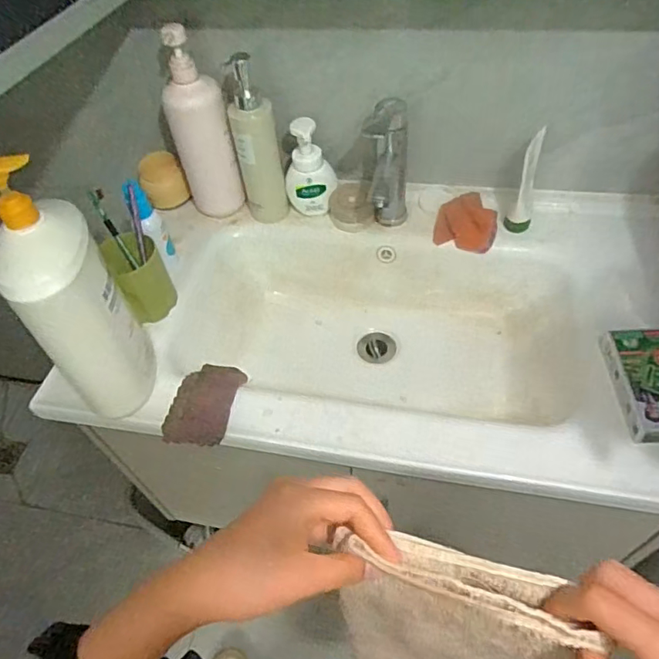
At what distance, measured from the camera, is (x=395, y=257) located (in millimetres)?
815

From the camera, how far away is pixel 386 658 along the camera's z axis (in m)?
0.411

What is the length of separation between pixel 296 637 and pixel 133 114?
1.175 meters

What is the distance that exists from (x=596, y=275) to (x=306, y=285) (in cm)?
43.7

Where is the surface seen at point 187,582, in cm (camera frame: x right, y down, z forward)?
(-8.0, 14.2, 29.0)

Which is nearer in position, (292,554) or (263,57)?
(292,554)

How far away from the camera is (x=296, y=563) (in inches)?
11.33

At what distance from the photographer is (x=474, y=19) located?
64.7cm

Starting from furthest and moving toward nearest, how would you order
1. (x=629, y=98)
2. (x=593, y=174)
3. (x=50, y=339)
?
(x=593, y=174) → (x=629, y=98) → (x=50, y=339)

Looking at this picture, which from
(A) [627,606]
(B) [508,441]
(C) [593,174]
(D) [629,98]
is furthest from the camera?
(C) [593,174]

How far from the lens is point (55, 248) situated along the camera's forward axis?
1.621 feet

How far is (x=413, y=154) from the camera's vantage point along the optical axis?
790 millimetres

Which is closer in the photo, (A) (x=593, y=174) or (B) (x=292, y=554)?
(B) (x=292, y=554)

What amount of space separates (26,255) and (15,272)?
19 millimetres

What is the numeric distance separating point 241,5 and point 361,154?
0.261m

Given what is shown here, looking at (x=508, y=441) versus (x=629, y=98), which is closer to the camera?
(x=508, y=441)

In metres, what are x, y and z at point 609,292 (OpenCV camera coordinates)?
(0.375, -0.049, 0.693)

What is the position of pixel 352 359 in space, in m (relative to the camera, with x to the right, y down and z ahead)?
(0.036, 0.049, 0.823)

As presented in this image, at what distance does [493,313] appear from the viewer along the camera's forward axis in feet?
2.683

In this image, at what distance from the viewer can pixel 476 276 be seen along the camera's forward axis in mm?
792

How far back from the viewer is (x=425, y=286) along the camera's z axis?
825mm

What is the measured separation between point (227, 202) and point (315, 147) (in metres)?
0.177

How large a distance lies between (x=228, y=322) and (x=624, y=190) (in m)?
0.638
